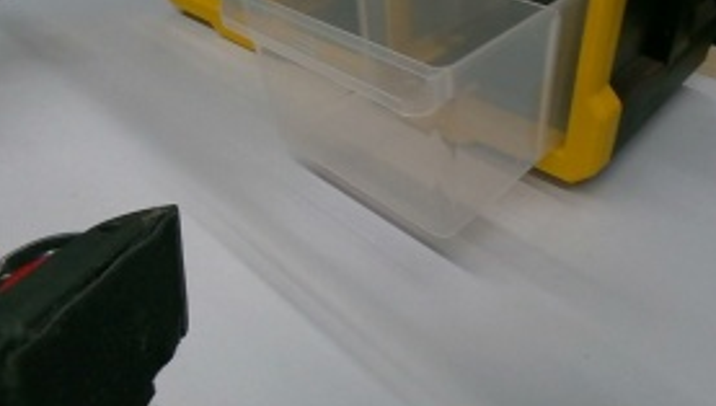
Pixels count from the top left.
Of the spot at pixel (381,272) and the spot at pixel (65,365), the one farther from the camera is the spot at pixel (381,272).
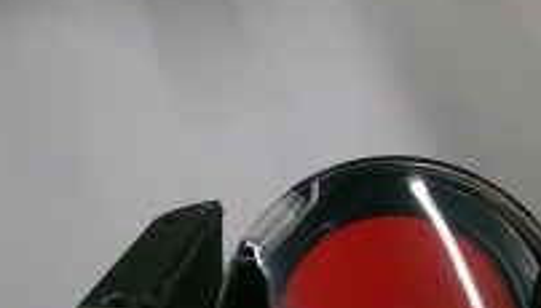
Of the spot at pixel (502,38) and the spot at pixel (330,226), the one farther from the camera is the spot at pixel (502,38).
